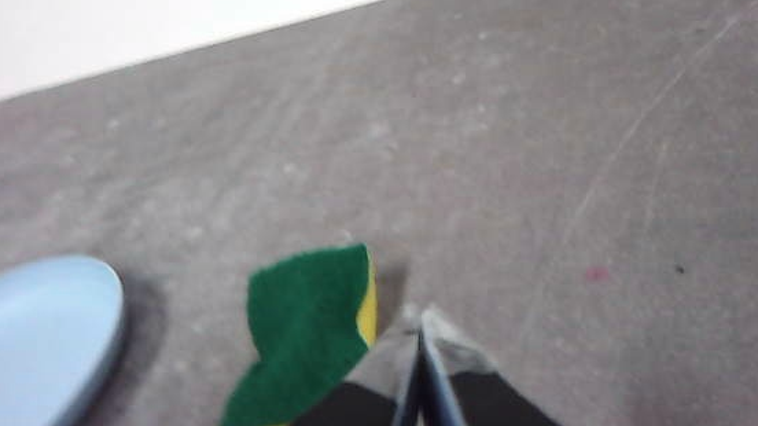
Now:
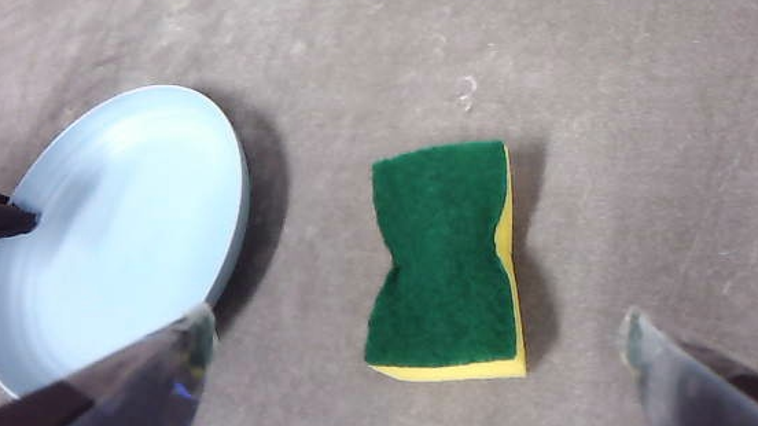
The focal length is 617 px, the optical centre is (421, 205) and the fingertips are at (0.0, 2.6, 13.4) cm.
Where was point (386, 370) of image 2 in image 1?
out of view
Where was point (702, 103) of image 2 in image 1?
[527, 226]
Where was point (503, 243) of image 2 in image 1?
[365, 327]
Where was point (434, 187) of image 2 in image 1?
[304, 280]
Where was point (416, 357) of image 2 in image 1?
[271, 415]
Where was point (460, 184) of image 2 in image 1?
[327, 276]
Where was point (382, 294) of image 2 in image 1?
[244, 380]
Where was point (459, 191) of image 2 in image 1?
[326, 281]
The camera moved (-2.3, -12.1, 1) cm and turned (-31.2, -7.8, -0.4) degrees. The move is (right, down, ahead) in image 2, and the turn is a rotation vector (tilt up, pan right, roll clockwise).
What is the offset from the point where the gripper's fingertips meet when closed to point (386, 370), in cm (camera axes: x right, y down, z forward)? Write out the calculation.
Match in image 1: out of view, so can't triangulate
Depth ~ 26.5 cm
Right of the camera = (x - centre x) * depth / focal length = (386 - 421) * 26.5 / 617 = -1.5 cm
Down from the camera = (y - centre y) * depth / focal length = (370 - 205) * 26.5 / 617 = 7.1 cm
From the fingertips = (right, down, depth) - fingertips = (-1.5, 7.1, 26.5) - (0.0, 2.6, 13.4) = (-1.5, 4.5, 13.1) cm
Would the fingertips close on that exact spot? no
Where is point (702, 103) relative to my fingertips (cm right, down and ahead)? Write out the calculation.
Match in image 1: (527, 226)
Lens distortion: small
With the camera's turn undone = (527, 226) rotated by (31.2, 7.8, 0.4) degrees = (642, -146)
Disparity in y = -146 - 103 = -249 px
Pixels from centre = -146 - 205 = -351 px
Depth = (focal length * move down - pixels from centre * move ahead) / disparity = (617 * (-12.1) - (-351) * 1) / (-249) = (-7465.7 - (-351)) / (-249) = -7114.7 / (-249) = 28.6 cm
Right of the camera = (x - centre x) * depth / focal length = (702 - 421) * 28.6 / 617 = 13.0 cm
Down from the camera = (y - centre y) * depth / focal length = (103 - 205) * 28.6 / 617 = -4.7 cm
From the fingertips = (right, down, depth) - fingertips = (13.0, -4.7, 28.6) - (0.0, 2.6, 13.4) = (13.0, -7.3, 15.2) cm
Would the fingertips close on that exact spot? no
